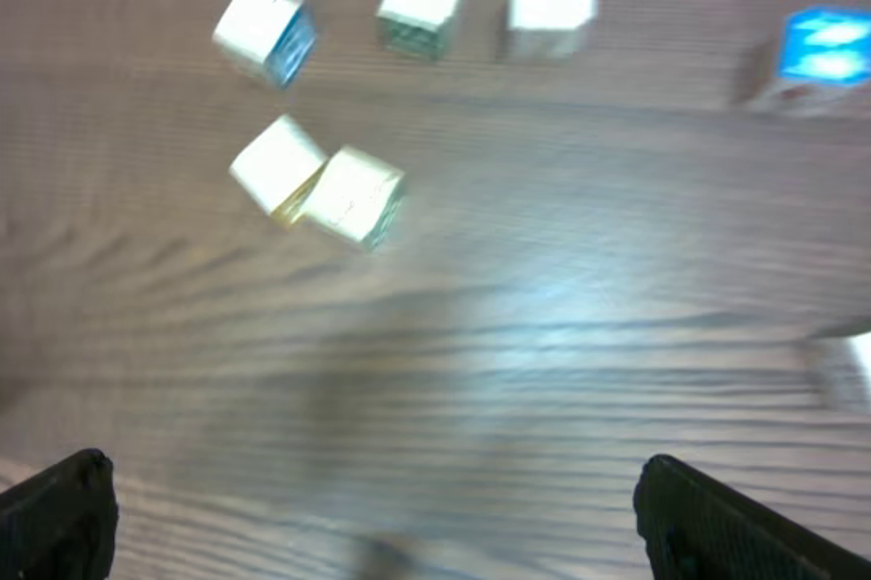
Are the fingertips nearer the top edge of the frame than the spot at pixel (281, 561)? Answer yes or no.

yes

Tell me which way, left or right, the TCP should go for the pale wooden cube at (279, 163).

left

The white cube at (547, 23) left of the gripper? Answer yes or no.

no

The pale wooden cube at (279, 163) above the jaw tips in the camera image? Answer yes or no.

yes

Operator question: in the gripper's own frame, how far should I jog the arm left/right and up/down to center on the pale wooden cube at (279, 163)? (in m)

0.048 left / 0.026 up

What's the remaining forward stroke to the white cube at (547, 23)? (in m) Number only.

0.178

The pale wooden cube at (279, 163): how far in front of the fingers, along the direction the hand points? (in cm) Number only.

15.7

